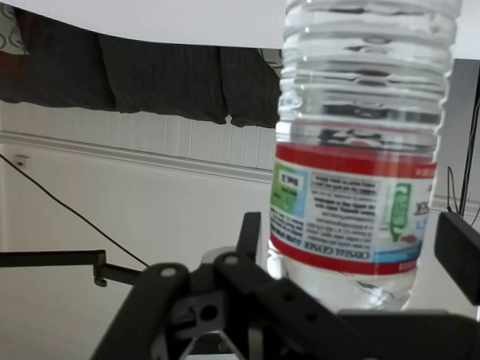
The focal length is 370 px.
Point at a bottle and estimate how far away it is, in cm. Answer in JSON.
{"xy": [369, 59], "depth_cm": 12.6}
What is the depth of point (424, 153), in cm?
13.6
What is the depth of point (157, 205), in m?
2.18
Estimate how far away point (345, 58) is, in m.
0.13
